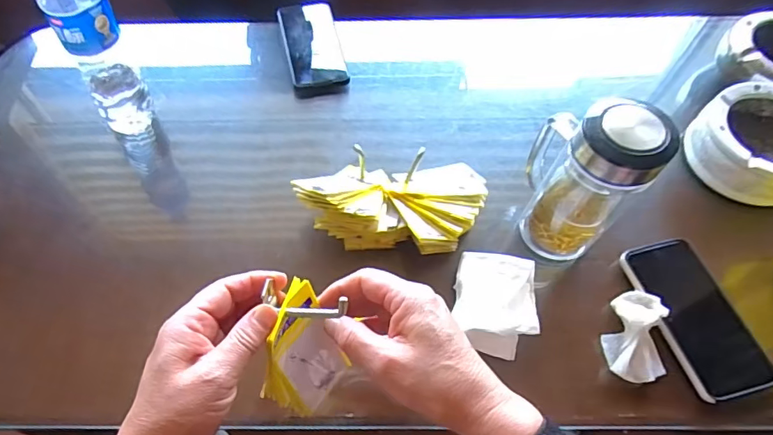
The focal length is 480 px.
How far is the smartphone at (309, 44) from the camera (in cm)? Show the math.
Edges: (304, 4), (325, 94)
True size parallel to the image plane ≈ 12.8 cm
Size in the image = sqrt((325 - 304)^2 + (94 - 4)^2) = 92 px
Depth = focal length * true size / size in the image = 480 * 12.8 / 92 = 66.8 cm
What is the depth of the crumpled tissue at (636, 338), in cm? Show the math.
Edges: (634, 290), (634, 384)
True size parallel to the image plane ≈ 9.2 cm
Size in the image = 384 - 290 = 94 px
Depth = focal length * true size / size in the image = 480 * 9.2 / 94 = 47.0 cm
